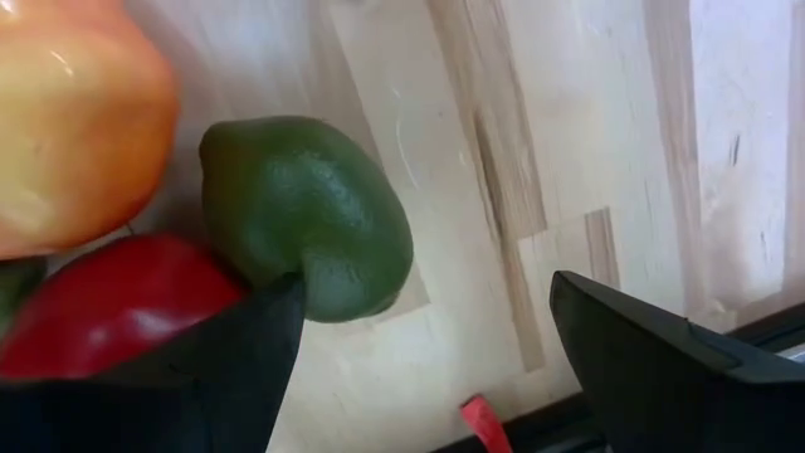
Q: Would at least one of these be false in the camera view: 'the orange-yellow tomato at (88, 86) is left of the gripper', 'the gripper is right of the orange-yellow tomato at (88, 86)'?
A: No.
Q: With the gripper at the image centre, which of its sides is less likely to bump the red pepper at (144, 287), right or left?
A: Right.
